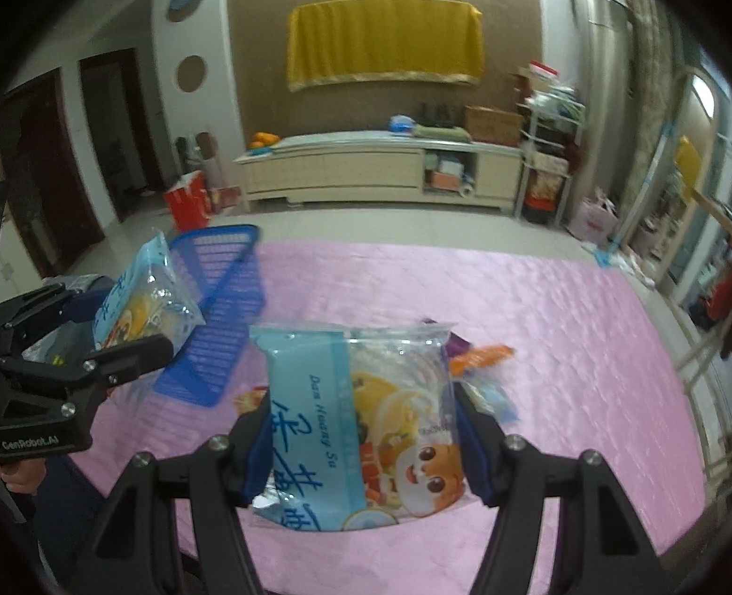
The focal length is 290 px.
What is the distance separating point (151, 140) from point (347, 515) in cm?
362.4

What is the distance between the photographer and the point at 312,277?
0.485 meters

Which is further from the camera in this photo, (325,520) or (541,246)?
(541,246)

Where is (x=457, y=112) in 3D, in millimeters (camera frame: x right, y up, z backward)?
(554, 1137, -1423)

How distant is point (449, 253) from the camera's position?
0.520 meters

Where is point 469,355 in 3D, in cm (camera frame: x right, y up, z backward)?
(12.2, -6.7, -31.8)

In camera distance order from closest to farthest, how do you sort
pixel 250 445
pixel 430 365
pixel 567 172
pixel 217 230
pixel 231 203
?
pixel 250 445 → pixel 430 365 → pixel 217 230 → pixel 567 172 → pixel 231 203

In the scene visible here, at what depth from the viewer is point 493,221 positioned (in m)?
1.450

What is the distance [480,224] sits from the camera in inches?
56.22

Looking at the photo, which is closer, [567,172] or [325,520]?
[325,520]

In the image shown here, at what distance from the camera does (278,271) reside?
19.82 inches

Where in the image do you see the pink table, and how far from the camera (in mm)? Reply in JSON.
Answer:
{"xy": [577, 349], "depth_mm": 338}

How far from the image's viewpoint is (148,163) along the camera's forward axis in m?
2.330

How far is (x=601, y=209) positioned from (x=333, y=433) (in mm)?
1765

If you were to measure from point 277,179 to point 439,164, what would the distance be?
0.919 m

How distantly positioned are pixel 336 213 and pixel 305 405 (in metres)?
1.556

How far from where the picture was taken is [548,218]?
4.591 ft

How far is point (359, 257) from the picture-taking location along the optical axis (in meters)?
0.521
